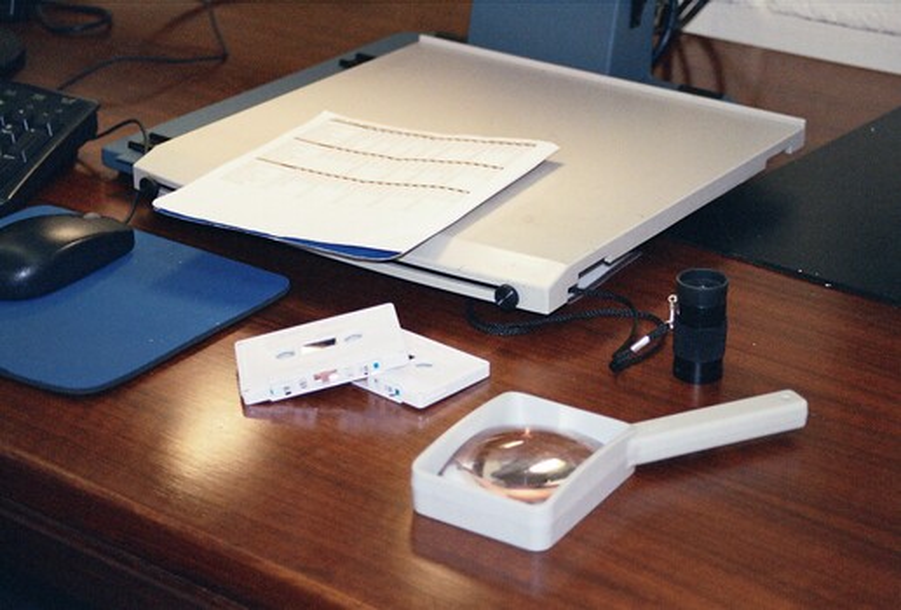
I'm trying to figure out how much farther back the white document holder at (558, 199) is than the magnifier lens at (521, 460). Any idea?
0.23 metres
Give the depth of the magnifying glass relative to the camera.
1.12 metres
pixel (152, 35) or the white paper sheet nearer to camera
The white paper sheet
